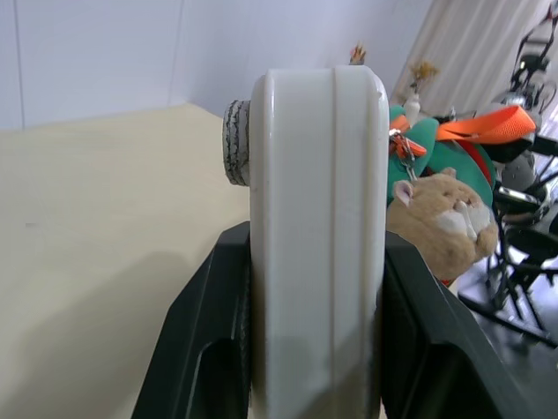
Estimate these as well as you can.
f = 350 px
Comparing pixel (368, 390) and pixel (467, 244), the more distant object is pixel (467, 244).
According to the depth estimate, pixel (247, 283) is 2.7 inches from the camera.
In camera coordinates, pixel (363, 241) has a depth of 2.7 inches.
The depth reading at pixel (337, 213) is 2.7 inches.
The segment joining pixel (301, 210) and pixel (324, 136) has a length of 0.6 inches.
